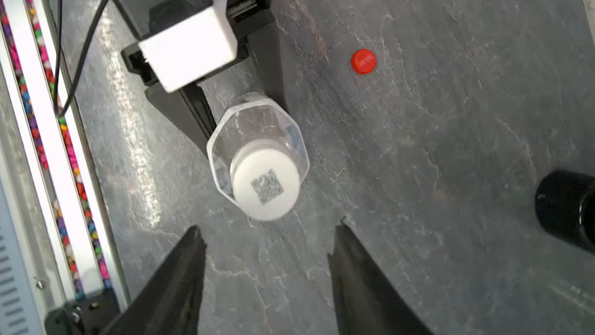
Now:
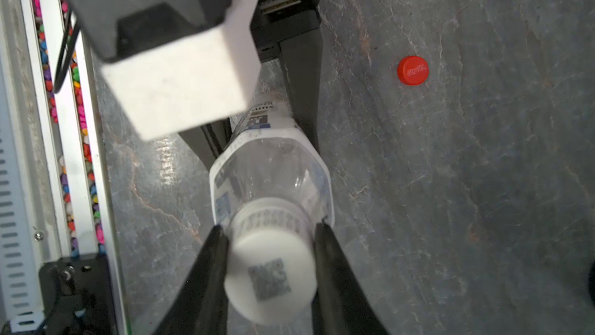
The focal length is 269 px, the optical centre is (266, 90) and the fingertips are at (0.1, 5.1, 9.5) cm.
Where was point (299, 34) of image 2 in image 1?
[260, 27]
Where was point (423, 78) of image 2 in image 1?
[373, 66]
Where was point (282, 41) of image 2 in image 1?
[247, 34]
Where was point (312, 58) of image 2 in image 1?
[273, 45]
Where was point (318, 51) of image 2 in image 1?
[276, 42]
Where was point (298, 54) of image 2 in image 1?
[262, 43]
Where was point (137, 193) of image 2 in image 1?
[136, 219]
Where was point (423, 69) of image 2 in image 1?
[371, 58]
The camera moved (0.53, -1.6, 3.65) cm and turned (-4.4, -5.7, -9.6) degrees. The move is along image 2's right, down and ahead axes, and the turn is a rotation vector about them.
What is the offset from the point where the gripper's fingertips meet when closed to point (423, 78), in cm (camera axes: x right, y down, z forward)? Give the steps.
In image 1: (373, 66)
Lens distortion: small, but non-square pixels can throw off triangulation
Estimated depth ≈ 28.5 cm
Right of the camera = (x - centre x) * depth / focal length = (423 - 266) * 28.5 / 269 = 16.6 cm
Down from the camera = (y - centre y) * depth / focal length = (78 - 90) * 28.5 / 269 = -1.3 cm
Offset = (right, down, depth) - fingertips = (16.6, -1.3, 28.5) - (0.1, 5.1, 9.5) = (16.5, -6.4, 19.0) cm
Is that point where the fingertips would close? no
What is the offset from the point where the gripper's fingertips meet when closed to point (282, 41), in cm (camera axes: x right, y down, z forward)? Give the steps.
In image 1: (247, 34)
Lens distortion: small, but non-square pixels can throw off triangulation
Estimated depth ≈ 13.2 cm
Right of the camera ≈ 0.8 cm
Down from the camera ≈ -2.2 cm
Offset = (right, down, depth) - fingertips = (0.8, -2.2, 13.2) - (0.1, 5.1, 9.5) = (0.7, -7.3, 3.7) cm
Is that point where the fingertips would close? no
